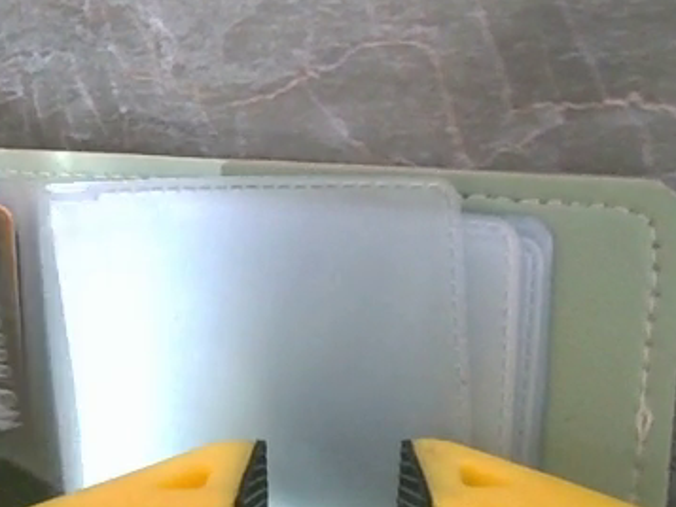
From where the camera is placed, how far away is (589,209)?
0.089m

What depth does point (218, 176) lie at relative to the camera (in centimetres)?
10.3

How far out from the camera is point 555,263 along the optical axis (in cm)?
9.0

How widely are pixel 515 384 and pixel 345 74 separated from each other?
0.044m

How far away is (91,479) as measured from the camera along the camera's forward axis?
10.9cm

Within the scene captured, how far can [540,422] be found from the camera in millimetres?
92

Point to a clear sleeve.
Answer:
(249, 314)

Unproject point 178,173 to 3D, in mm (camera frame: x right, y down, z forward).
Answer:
(-23, -12, 105)

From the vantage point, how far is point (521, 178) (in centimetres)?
9.1

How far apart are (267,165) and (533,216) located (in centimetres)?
3.6

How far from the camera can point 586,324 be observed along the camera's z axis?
90 millimetres

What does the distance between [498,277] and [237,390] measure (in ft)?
0.124

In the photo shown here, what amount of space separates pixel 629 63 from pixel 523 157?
1.6 cm

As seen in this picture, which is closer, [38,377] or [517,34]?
[517,34]

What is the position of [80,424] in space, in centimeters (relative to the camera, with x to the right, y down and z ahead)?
(-3.7, 2.5, 10.8)

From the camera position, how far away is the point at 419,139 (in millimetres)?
94
